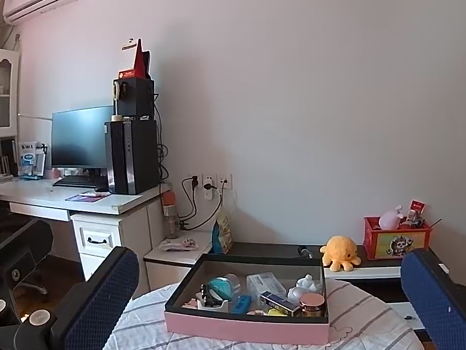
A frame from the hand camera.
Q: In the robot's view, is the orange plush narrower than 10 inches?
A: Yes.
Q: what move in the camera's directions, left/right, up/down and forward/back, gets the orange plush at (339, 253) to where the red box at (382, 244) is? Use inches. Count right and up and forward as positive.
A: (+9.1, +0.7, +2.2)
